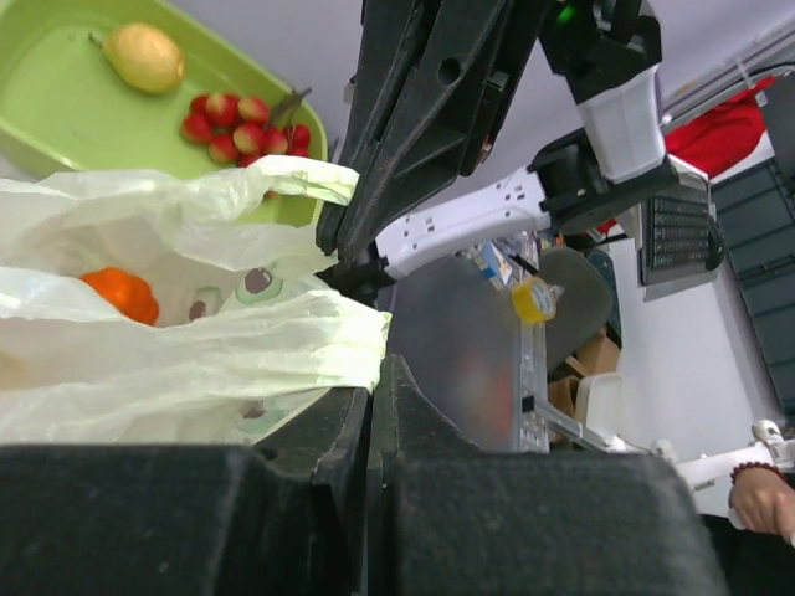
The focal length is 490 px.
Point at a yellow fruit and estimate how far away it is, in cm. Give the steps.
Position in the image: (144, 56)
Endpoints: (123, 80), (167, 36)
Size in pixels = sqrt((167 - 123)^2 + (80 - 36)^2) = 62 px
Actual size: about 7.3 cm
Depth = focal length * actual size / size in pixels = 490 * 7.3 / 62 = 57.7 cm
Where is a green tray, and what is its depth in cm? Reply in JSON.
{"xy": [70, 117], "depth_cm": 52.8}
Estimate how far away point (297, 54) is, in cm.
71.3
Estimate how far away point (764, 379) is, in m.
2.013
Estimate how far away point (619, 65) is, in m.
0.283
